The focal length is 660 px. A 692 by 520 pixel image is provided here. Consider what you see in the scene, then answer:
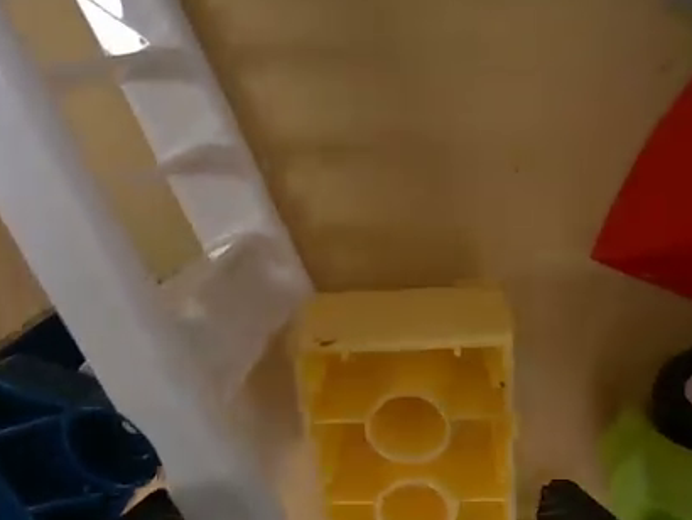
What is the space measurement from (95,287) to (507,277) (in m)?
0.072

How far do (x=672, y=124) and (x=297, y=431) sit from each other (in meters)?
0.088

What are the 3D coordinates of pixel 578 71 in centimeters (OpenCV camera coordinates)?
(3.8, -3.0, 10.6)

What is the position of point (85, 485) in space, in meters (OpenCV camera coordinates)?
(-0.035, 0.030, 0.088)

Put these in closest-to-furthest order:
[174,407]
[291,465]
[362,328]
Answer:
[174,407] → [362,328] → [291,465]

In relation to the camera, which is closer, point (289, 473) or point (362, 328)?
point (362, 328)

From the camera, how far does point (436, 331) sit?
0.097 meters

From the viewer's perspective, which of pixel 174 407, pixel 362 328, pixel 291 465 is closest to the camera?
pixel 174 407

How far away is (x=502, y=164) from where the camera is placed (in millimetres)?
112

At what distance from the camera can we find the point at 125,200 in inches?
4.76

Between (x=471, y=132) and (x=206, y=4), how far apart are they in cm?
4.9

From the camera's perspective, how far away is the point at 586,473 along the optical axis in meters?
0.129

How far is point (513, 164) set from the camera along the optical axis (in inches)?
4.41

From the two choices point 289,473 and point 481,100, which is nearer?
point 481,100

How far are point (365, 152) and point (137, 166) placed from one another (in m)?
0.041

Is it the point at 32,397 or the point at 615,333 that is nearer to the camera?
the point at 32,397

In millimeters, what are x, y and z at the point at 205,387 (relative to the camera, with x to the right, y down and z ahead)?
(-17, 16, 80)

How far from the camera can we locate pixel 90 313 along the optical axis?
0.076m

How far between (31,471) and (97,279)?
0.114ft

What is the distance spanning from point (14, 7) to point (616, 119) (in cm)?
10.3

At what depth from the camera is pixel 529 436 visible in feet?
0.419

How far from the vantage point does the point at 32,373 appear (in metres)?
0.091

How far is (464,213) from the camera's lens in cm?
11.6
